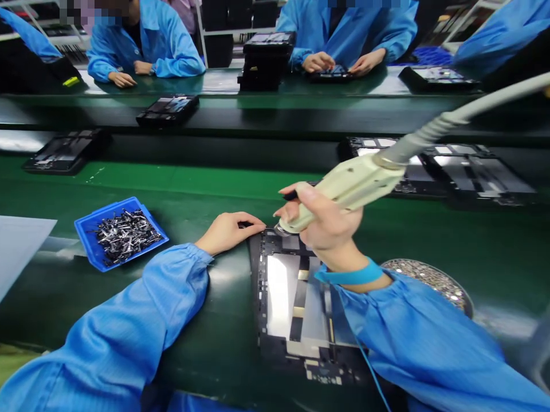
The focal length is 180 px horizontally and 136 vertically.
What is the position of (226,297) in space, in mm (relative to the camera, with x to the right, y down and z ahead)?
(-79, 204, 292)

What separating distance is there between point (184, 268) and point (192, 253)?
0.029 m

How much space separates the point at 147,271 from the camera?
0.214 metres

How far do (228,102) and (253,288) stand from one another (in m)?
0.933

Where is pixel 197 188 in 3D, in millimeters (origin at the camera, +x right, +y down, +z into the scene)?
(-175, -55, 386)

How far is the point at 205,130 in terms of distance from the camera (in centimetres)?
78.9

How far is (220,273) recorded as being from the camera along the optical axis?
307 millimetres

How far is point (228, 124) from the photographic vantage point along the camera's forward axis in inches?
32.52

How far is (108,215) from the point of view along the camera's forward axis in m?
0.277

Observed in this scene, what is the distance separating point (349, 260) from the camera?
21.6cm

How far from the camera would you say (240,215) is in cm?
30.8

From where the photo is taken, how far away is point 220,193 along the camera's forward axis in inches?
14.90

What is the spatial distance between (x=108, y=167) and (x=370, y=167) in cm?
58.9

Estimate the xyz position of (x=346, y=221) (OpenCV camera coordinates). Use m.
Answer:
(0.059, 0.018, 0.185)

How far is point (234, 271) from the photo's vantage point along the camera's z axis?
1.023 ft
